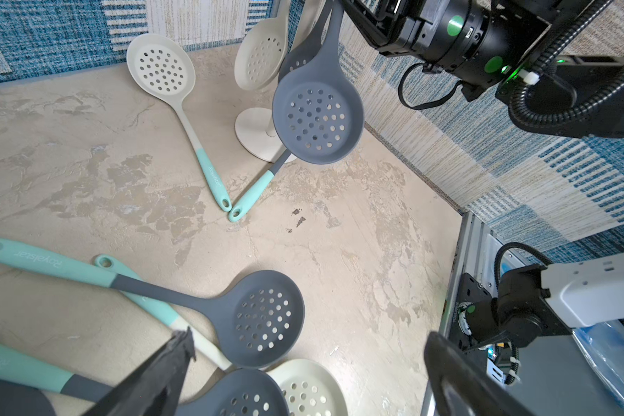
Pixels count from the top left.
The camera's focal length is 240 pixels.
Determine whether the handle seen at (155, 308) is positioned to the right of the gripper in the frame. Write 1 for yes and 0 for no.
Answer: 0
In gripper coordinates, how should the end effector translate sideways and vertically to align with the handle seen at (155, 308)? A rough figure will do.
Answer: Move 17 cm to the left and 12 cm down.
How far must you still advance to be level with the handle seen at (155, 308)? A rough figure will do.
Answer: 12 cm more.
